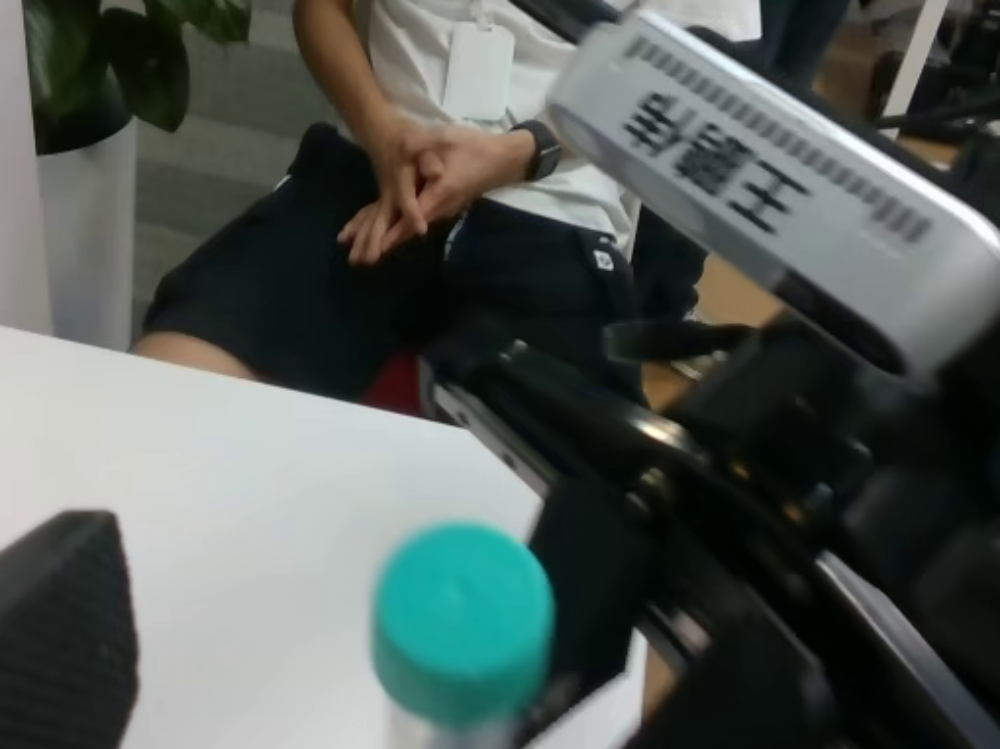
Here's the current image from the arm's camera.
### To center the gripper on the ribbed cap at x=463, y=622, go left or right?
I'd say left.

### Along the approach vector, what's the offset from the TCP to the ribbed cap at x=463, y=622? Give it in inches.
0.3 inches.

